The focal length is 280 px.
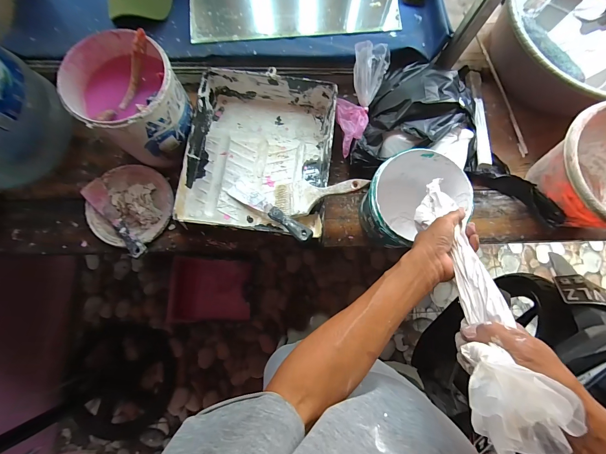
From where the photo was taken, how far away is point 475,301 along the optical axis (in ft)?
1.006

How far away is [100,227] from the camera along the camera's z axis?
60.1 centimetres

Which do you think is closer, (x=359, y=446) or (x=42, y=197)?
(x=359, y=446)

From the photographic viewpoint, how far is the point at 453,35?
56.8 cm

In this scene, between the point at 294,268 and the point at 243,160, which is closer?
the point at 243,160

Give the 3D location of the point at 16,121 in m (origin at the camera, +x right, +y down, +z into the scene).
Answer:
(-0.539, -0.199, 0.519)

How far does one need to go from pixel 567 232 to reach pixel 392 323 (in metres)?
0.577

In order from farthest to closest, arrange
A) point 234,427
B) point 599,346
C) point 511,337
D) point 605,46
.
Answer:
1. point 605,46
2. point 599,346
3. point 511,337
4. point 234,427

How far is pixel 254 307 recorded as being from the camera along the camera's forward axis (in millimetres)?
1296

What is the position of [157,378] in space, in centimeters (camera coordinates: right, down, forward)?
(-66.0, 68.5, 124.9)

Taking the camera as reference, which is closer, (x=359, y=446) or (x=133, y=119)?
(x=359, y=446)

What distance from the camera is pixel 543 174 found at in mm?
563

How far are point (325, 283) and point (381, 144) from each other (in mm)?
942

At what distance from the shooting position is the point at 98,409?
3.874 ft

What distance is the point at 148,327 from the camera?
52.24 inches

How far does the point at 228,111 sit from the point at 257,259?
793mm

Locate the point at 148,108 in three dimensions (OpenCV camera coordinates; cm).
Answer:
(-25.7, -19.7, 45.9)

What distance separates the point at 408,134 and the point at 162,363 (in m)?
1.392

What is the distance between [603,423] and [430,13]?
80.2 centimetres

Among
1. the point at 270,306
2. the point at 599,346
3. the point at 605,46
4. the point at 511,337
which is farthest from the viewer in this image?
the point at 605,46

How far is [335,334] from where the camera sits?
0.992ft

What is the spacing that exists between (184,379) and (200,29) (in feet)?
4.430

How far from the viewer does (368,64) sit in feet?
1.853
